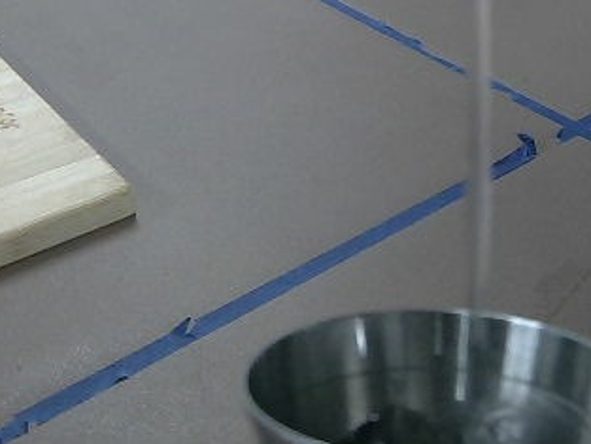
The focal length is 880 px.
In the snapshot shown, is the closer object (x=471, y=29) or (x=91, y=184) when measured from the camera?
(x=91, y=184)

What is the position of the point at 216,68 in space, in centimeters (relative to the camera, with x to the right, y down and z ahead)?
(-5.0, -9.7, 55.9)

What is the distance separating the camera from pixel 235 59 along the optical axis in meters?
0.568

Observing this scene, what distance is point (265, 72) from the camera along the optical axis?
55.4 centimetres

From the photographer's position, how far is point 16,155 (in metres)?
0.449

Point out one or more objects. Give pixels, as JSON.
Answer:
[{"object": "thin clear stream", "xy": [482, 80]}]

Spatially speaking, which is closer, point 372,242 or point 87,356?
point 87,356

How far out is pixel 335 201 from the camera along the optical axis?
44.6 centimetres

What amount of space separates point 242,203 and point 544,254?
0.494 feet

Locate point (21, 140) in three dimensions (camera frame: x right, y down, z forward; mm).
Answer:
(-140, -42, 460)

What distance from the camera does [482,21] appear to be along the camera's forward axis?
1.984ft

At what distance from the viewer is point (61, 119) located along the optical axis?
476mm

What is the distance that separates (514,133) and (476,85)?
1.65 inches

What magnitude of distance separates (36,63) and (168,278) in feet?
0.768

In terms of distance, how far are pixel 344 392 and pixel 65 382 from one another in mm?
247

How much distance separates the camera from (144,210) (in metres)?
0.442

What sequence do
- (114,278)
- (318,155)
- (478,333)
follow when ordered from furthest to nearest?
(318,155) → (114,278) → (478,333)

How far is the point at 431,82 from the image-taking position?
1.785ft
